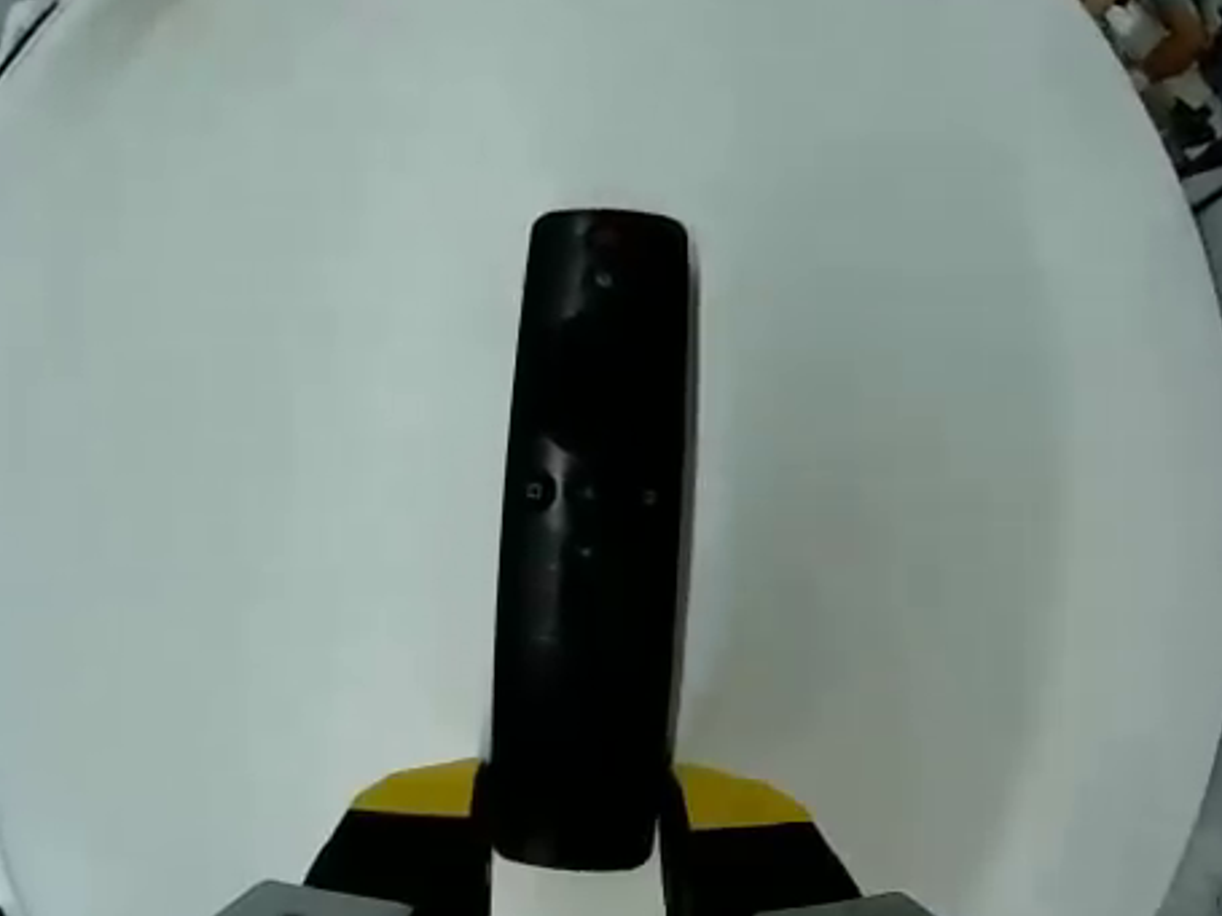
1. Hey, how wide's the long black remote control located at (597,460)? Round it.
I'd put it at 4 cm.
